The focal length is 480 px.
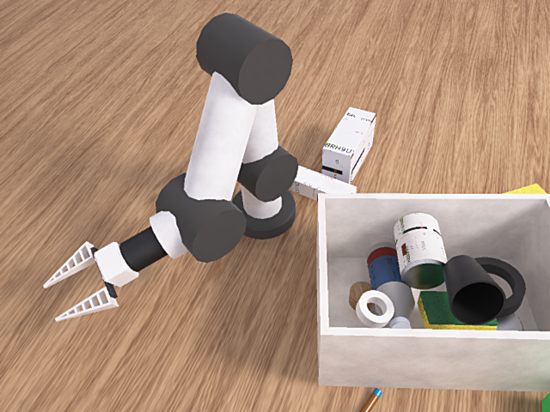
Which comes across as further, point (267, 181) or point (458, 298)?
point (267, 181)

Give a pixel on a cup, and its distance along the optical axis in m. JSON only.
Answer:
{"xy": [473, 296], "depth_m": 0.706}

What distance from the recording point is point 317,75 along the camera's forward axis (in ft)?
4.45

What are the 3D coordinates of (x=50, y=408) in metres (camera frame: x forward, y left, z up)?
(0.757, 0.355, -0.320)

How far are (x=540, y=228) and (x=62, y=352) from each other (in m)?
0.83

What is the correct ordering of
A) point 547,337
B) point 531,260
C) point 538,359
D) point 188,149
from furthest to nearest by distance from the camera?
point 188,149 > point 531,260 > point 538,359 > point 547,337

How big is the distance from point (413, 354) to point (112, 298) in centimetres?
45.8

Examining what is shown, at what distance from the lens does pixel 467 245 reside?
0.88 meters

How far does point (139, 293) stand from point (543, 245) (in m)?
0.71

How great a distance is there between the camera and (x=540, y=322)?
31.28 inches

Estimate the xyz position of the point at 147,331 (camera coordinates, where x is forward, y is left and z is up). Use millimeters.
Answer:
(839, 224, -221)

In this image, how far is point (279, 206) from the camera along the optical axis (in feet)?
3.17

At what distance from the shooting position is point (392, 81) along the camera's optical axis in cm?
132.2

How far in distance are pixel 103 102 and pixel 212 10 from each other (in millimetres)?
581

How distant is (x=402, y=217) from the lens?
80.6 cm

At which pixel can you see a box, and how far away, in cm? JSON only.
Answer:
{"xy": [348, 145], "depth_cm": 100.8}

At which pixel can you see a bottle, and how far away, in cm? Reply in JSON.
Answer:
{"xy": [390, 283], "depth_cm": 76.6}

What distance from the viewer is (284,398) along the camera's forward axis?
2.460 feet

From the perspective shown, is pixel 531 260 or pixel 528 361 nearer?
pixel 528 361

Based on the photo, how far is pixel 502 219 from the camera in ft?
2.69
